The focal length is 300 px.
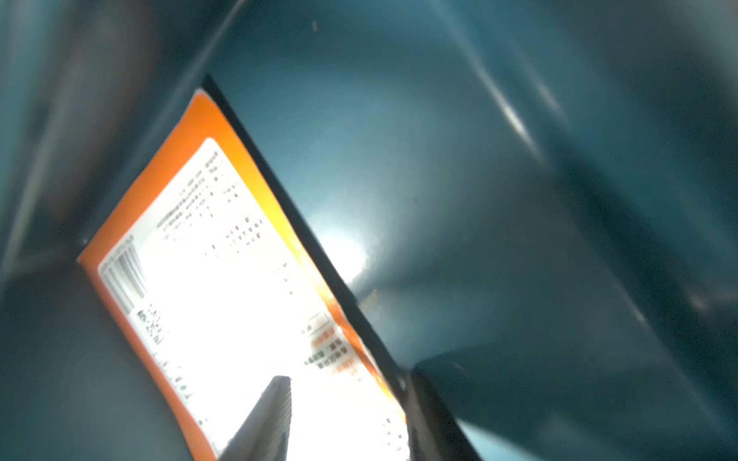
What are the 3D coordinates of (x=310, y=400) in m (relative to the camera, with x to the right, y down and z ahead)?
(-0.021, 0.057, 0.107)

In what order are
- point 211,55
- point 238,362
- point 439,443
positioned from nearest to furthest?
point 439,443 < point 211,55 < point 238,362

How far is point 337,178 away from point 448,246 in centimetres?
3.8

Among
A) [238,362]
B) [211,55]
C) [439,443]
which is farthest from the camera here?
[238,362]

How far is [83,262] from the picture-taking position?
125 mm

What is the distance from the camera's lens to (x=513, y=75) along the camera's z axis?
2.87 inches

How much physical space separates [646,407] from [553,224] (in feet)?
0.164

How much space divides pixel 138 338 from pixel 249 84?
0.371 feet

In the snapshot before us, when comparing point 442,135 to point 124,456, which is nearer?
point 442,135

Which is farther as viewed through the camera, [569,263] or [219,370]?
[219,370]

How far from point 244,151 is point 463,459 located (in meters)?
0.098

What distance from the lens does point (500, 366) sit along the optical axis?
9.3cm

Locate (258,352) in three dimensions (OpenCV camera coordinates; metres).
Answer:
(-0.042, 0.042, 0.110)

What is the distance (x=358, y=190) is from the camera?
0.298 feet

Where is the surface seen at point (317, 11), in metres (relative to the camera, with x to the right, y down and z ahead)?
(-0.014, -0.055, 0.078)

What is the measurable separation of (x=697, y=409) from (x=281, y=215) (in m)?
0.119

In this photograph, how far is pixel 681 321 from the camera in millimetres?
76

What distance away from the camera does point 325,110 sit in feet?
0.281

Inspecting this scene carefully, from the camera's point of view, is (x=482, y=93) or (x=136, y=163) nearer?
(x=482, y=93)

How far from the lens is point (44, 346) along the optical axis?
10.3 cm

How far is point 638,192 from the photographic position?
7.2 cm

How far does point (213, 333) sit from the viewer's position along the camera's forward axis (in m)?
0.114

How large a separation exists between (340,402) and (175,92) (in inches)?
4.53
